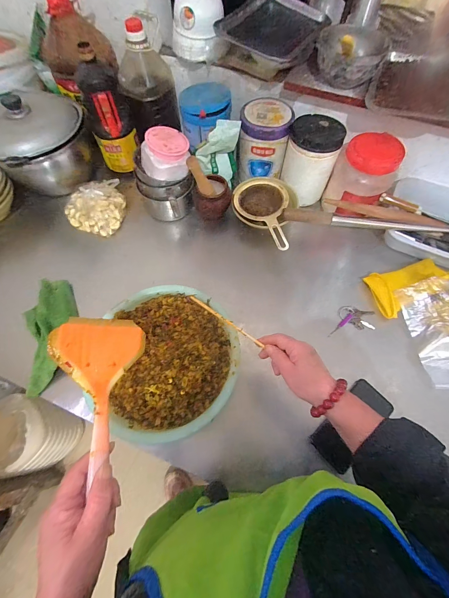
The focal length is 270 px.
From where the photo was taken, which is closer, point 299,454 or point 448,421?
point 299,454

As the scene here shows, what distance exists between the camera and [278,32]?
66.0cm

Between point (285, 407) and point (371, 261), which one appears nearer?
point (285, 407)

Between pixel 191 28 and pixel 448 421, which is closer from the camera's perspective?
pixel 448 421

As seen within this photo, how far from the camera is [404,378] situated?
0.56 meters

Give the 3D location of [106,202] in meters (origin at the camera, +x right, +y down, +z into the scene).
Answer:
(-0.323, -0.266, 0.733)

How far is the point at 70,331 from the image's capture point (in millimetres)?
316

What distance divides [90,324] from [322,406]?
0.31 m

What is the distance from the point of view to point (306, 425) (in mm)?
505

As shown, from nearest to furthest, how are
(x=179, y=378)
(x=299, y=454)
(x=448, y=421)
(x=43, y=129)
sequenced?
(x=179, y=378) → (x=299, y=454) → (x=448, y=421) → (x=43, y=129)

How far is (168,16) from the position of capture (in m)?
0.70

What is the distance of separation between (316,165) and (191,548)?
0.72 m

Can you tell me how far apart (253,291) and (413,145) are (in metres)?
0.52

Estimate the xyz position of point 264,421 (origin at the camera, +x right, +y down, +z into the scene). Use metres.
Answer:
(0.078, 0.244, 0.528)

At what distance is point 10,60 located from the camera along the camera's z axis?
0.69 metres

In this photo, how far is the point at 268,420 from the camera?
0.53 meters

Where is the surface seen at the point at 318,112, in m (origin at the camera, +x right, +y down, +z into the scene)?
(0.231, -0.458, 0.655)

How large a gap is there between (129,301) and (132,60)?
604mm

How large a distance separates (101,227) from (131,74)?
1.268ft

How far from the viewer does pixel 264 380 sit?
1.798 feet

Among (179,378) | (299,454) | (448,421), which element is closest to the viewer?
(179,378)

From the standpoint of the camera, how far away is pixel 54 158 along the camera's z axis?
70.5cm

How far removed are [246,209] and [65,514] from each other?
696mm
